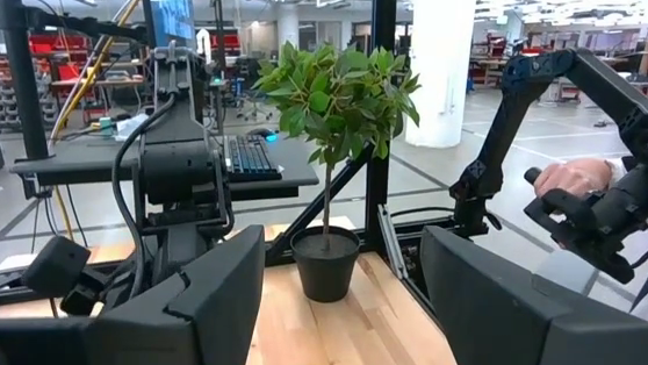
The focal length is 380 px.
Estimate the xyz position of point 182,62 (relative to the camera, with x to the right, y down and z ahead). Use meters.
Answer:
(-0.165, -0.140, 0.430)

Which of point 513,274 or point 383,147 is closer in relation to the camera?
point 513,274

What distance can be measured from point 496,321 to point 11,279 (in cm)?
86.3

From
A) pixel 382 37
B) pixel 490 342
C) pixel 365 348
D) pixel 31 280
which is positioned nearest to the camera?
pixel 490 342

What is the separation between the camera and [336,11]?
4.665 m

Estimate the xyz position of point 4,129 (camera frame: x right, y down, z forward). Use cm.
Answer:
(-356.5, -58.7, 400.2)

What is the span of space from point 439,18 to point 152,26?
146.45 inches

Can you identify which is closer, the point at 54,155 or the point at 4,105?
the point at 54,155

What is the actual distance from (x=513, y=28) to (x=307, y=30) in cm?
283.8

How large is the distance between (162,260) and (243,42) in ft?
16.080

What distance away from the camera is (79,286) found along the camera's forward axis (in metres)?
0.349

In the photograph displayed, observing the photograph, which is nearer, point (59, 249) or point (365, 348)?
point (59, 249)

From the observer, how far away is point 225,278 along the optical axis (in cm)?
7.1

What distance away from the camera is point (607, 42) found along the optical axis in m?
5.108

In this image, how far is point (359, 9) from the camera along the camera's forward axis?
4661 millimetres

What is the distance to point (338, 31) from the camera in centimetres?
475.5

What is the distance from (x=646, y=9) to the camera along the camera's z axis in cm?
492.7

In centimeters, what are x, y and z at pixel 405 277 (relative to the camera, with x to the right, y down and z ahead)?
(15.4, 17.8, 71.9)

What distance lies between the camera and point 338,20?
185.19 inches

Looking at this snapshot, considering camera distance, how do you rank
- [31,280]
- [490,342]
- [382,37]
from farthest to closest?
[382,37], [31,280], [490,342]

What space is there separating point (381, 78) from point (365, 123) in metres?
0.071

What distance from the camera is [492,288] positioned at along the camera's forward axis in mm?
73

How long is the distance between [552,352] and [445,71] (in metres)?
4.418
